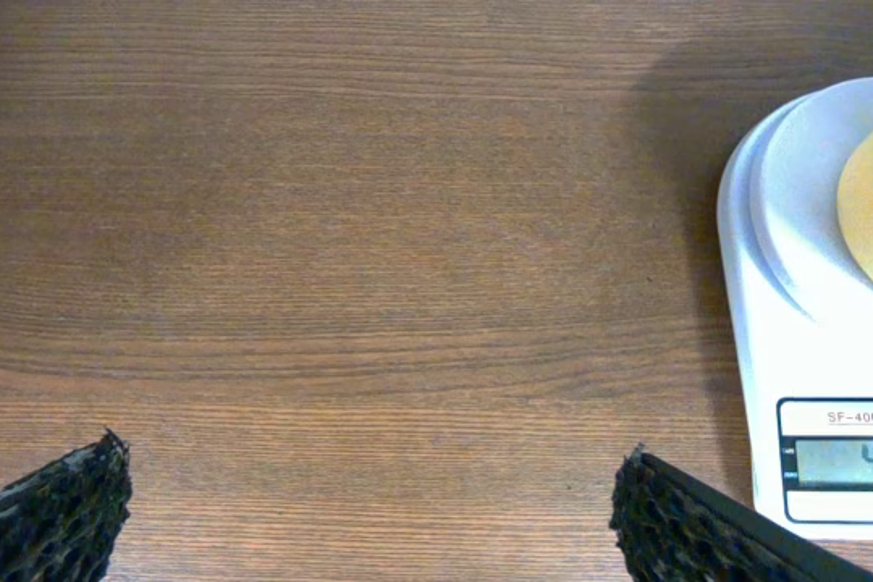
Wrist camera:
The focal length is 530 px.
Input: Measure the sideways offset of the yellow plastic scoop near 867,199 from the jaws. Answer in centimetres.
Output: Around 20.1 centimetres to the right.
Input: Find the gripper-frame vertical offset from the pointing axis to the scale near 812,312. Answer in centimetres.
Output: It's 4.3 centimetres down in the gripper's frame.
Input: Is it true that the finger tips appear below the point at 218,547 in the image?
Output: No.
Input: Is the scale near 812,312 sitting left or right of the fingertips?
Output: The answer is right.
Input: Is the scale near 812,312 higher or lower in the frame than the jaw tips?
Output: In the frame, the scale near 812,312 appears higher than the jaw tips.
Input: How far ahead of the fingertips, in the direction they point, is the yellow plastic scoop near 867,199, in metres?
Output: Looks like 0.139 metres.
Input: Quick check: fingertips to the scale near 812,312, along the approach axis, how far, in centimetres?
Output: 14.2 centimetres forward.
